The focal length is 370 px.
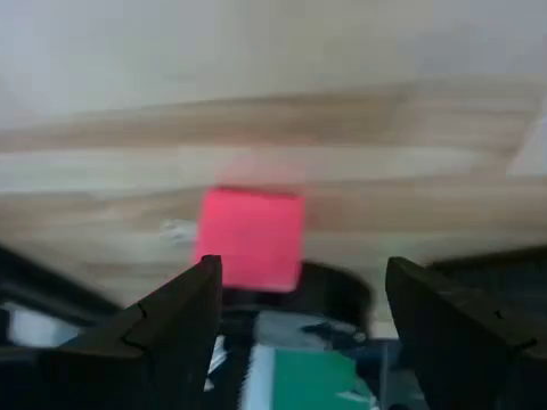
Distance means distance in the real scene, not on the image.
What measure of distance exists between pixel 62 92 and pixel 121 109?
0.73 inches

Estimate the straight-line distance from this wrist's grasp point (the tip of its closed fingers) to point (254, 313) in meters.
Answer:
0.107

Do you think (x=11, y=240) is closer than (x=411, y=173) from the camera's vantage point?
No

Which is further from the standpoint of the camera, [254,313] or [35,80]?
[254,313]

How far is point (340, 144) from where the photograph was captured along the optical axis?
129 mm

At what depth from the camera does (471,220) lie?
0.546 feet

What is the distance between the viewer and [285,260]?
145mm

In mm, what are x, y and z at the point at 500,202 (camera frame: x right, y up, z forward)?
(94, 1, 152)

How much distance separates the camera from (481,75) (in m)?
0.100

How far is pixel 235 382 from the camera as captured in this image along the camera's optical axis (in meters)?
0.255

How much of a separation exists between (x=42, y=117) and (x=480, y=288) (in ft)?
0.673

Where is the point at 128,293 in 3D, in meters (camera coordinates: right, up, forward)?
(-0.126, -0.076, 0.317)

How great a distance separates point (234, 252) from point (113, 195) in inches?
2.80

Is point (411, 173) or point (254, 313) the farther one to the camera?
point (254, 313)

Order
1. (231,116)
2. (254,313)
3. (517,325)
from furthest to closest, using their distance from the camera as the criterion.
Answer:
1. (254,313)
2. (231,116)
3. (517,325)

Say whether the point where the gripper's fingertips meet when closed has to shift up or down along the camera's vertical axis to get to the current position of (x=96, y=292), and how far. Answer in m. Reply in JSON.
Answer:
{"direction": "down", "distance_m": 0.056}

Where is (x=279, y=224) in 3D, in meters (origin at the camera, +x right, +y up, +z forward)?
(0.002, -0.008, 0.149)

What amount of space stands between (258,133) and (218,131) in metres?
0.014

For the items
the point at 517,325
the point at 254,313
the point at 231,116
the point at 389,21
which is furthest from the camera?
the point at 254,313

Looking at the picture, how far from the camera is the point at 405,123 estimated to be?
0.118 metres

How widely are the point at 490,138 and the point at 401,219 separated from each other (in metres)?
0.059

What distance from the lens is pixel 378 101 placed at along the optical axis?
4.39 inches

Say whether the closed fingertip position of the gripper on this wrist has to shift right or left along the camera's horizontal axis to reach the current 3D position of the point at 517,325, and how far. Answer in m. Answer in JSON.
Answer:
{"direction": "right", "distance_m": 0.034}

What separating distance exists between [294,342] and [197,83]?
204 millimetres

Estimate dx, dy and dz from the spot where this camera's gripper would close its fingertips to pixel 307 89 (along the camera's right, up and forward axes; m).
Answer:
(0.000, 0.054, 0.000)

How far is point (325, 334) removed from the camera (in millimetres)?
231

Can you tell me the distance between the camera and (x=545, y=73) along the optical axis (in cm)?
9.8
